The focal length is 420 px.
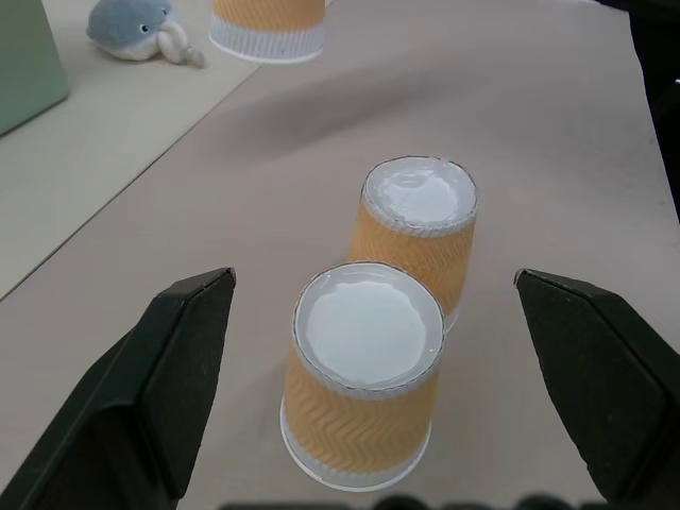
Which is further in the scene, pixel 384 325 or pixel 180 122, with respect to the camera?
pixel 180 122

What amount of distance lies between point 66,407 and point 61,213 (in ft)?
0.95

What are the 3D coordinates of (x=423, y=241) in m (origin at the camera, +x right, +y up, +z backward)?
(0.034, 0.007, -0.178)

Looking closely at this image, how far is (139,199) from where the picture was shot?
30.5 cm

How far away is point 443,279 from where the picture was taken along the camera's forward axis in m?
0.20

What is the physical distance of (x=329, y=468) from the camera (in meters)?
0.17

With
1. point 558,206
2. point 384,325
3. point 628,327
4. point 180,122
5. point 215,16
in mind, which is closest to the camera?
point 628,327

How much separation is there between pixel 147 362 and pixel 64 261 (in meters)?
0.25

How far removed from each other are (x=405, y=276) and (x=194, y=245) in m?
0.17

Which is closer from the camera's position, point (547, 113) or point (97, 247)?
point (97, 247)

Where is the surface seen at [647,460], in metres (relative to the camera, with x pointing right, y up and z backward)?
(0.046, -0.031, -0.062)

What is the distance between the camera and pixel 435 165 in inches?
7.90

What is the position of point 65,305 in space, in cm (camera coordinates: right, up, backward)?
(-16.2, -2.8, -24.0)

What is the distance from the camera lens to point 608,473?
0.07 metres

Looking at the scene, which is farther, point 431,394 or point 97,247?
point 97,247

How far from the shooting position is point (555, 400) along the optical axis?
0.278ft

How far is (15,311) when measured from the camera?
0.24 m

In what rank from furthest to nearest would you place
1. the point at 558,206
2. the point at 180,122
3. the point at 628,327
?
1. the point at 180,122
2. the point at 558,206
3. the point at 628,327

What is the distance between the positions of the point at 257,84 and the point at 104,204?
206 mm

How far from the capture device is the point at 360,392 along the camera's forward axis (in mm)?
128

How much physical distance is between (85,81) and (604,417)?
520 mm

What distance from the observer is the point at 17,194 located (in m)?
0.31

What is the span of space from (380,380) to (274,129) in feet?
0.96
